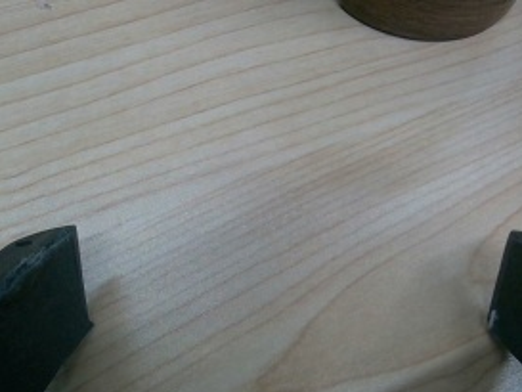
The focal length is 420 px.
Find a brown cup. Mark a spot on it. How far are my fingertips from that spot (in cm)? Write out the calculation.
Where the fingertips would meet: pixel (284, 257), depth ≈ 11.4 cm
Brown cup: pixel (419, 20), depth ≈ 12.7 cm
Forward = object depth − fingertip depth = 12.7 − 11.4 = 1.3 cm
Right of the fingertips ≈ 4.3 cm
Down from the fingertips ≈ -7.2 cm
Total distance = √(forward² + right² + down²) = √(1.3² + 4.3² + (-7.2)²) = 8.5 cm
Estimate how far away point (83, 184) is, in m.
0.109
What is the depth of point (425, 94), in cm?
12.4
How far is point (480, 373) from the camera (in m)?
0.090
